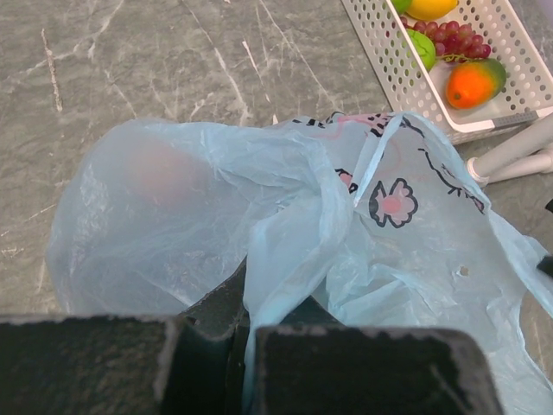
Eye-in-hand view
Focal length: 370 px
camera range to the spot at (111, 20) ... 43.7 cm
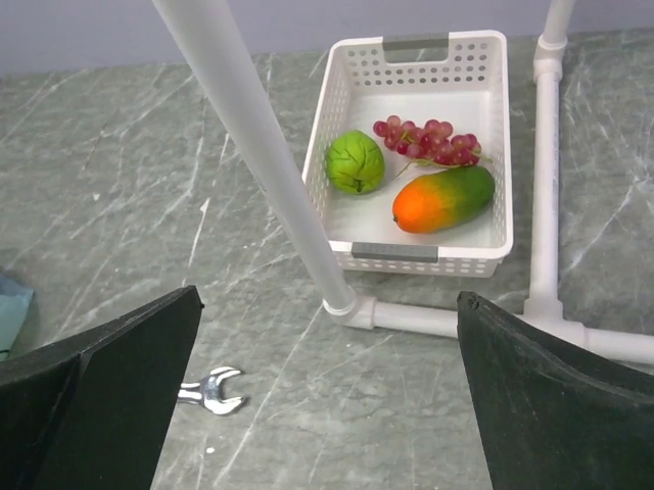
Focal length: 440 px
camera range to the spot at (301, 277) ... 51.2 cm
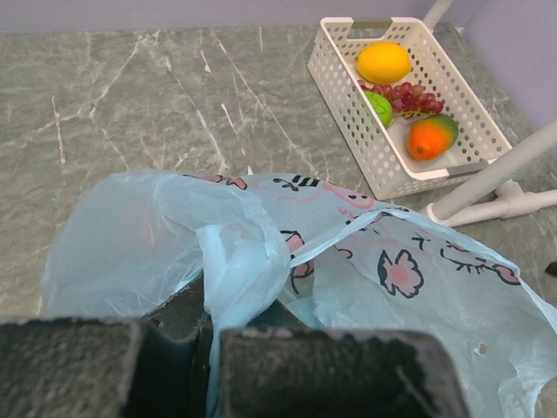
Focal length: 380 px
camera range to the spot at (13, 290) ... 34.9 cm
